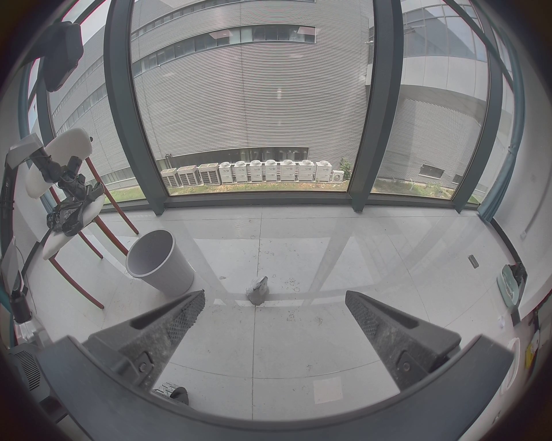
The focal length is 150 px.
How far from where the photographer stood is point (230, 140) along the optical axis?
32.18 inches

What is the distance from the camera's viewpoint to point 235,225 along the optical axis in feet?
2.904

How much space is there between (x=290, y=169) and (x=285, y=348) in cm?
94.7

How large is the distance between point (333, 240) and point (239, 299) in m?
0.569

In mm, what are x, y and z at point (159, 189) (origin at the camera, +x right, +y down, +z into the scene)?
(-873, -245, 935)

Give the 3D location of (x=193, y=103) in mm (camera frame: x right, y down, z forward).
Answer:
(-468, -679, 648)

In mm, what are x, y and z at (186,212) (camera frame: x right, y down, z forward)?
(-646, -65, 984)

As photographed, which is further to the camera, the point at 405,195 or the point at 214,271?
the point at 405,195

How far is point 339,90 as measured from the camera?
612mm

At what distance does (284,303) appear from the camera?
0.556m

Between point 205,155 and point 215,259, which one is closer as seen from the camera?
point 215,259

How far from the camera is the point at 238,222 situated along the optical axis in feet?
2.954

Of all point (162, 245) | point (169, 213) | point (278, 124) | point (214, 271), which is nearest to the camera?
point (162, 245)

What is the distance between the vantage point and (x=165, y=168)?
0.899 metres

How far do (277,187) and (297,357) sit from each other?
0.952 meters

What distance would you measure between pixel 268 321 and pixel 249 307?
96mm

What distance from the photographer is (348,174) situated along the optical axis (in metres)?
0.957

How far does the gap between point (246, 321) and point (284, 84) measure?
1122 mm

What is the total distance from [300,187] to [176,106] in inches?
38.11

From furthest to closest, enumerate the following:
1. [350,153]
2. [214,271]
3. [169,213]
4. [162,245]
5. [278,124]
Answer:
[169,213]
[350,153]
[278,124]
[214,271]
[162,245]

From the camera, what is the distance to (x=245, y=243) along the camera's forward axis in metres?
0.785

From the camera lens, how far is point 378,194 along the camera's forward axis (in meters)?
1.034
